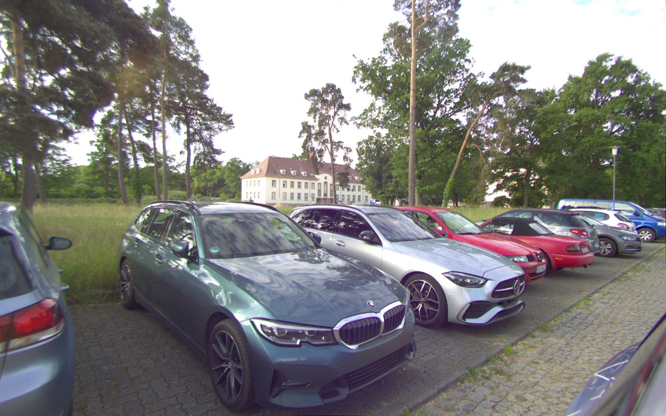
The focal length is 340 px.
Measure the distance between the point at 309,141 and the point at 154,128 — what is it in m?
25.2

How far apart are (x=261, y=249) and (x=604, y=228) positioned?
461 inches

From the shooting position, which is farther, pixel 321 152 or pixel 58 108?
pixel 321 152

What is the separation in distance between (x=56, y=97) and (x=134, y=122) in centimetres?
4608

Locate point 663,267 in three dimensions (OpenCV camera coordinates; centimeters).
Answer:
(877, 160, 900)

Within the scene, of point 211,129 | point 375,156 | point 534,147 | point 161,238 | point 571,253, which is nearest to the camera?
point 161,238

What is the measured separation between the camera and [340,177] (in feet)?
195

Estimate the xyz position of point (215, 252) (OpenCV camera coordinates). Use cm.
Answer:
(-173, 71, 527)

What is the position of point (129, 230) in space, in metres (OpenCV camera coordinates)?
(-2.96, 0.38, 5.11)

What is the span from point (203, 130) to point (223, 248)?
47531mm

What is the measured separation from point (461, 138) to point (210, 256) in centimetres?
5183

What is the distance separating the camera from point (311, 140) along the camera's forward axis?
59702mm

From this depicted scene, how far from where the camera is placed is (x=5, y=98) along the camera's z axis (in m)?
8.75

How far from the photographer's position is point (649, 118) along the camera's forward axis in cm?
5352

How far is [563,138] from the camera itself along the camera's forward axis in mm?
50750

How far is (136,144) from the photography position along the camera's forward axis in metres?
46.8

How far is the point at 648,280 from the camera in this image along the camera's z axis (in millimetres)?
7286

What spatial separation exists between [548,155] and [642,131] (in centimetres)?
1696

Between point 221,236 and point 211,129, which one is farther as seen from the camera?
point 211,129

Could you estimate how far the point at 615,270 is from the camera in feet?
27.6

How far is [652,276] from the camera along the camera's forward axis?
25.4 ft

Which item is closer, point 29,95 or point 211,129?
point 29,95

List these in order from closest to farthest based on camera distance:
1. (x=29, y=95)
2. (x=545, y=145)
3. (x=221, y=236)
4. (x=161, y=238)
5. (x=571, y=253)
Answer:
1. (x=161, y=238)
2. (x=221, y=236)
3. (x=29, y=95)
4. (x=571, y=253)
5. (x=545, y=145)
